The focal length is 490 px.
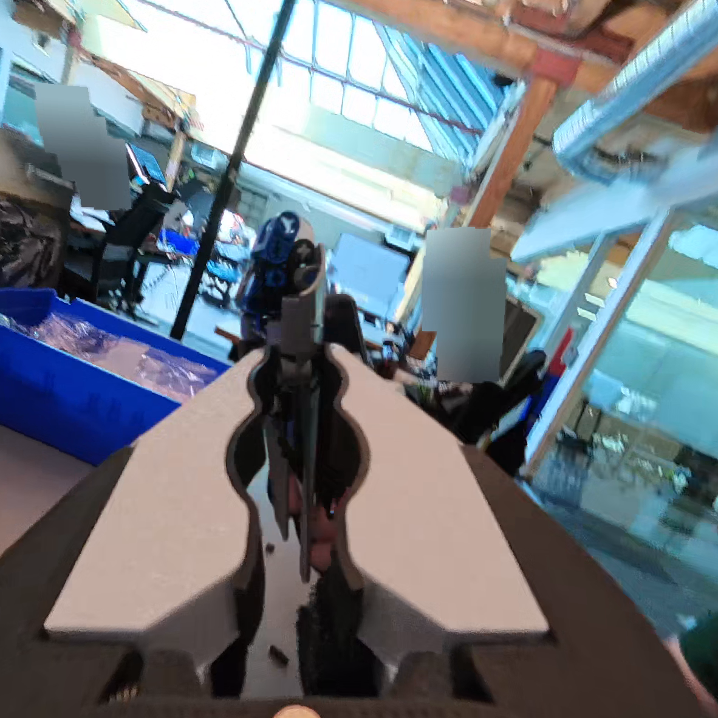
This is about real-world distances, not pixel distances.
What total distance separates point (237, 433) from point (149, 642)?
1.69 inches

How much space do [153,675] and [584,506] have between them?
4744mm

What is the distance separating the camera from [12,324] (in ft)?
1.720

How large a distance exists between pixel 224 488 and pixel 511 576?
0.153ft

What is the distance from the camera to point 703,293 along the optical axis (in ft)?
12.221

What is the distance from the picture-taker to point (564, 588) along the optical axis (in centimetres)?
7.0

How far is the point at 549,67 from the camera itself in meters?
4.039

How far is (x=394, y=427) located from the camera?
10.0 centimetres

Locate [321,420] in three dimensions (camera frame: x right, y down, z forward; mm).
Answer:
(-14, 20, 153)

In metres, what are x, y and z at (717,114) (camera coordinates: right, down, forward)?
(2.484, -1.695, 4.039)

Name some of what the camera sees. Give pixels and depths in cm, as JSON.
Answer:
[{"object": "blue bin", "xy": [45, 385], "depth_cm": 42.9}]

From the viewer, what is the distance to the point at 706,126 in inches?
159.30

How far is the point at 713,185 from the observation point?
3754 mm

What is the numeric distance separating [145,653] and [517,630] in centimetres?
4.8

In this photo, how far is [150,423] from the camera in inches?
17.11
